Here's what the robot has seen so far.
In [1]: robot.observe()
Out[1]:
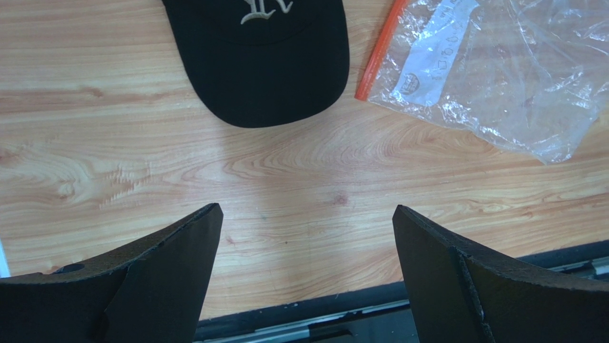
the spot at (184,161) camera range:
12.6 in.
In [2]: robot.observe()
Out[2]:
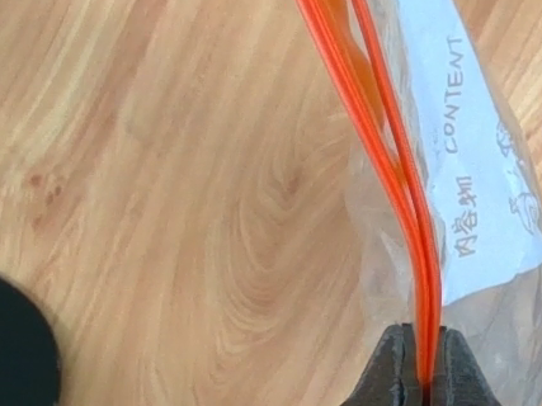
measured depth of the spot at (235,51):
15.0 in.
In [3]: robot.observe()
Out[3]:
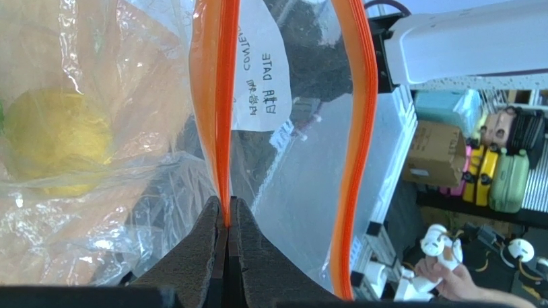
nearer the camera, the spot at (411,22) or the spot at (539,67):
The spot at (539,67).
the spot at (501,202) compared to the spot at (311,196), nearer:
The spot at (311,196).
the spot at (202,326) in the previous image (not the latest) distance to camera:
14.8 in.
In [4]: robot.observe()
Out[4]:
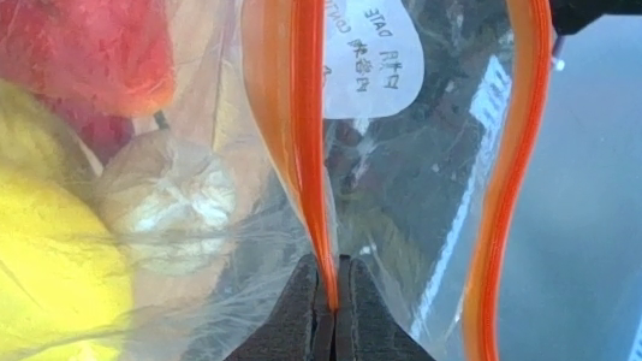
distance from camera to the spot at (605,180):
27.6 in.
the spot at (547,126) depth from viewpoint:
24.4 in.
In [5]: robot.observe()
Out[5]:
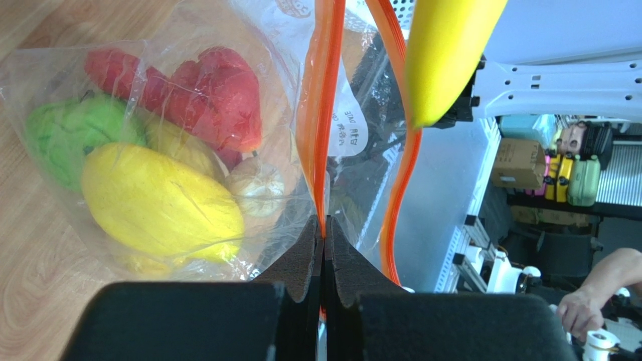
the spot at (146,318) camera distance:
1.2 in.
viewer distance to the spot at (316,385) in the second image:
14.2 in.
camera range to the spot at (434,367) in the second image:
4.6 in.
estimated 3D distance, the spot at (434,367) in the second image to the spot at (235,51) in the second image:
11.1 in.
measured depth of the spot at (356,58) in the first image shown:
13.2 in.
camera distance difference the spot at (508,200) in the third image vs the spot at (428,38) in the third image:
132.0 in.
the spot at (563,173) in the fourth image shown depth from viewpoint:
25.4 in.
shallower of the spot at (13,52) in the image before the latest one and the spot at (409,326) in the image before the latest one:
The spot at (13,52) in the image before the latest one.
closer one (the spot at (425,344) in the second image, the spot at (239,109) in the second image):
The spot at (425,344) in the second image.
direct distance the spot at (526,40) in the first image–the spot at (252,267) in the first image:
16.6 in.
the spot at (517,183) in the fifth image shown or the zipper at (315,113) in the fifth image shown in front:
The zipper at (315,113) in the fifth image shown.
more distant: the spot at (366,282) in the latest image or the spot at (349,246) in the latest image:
The spot at (349,246) in the latest image.
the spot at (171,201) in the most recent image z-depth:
8.0 in.
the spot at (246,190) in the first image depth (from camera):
13.2 in.
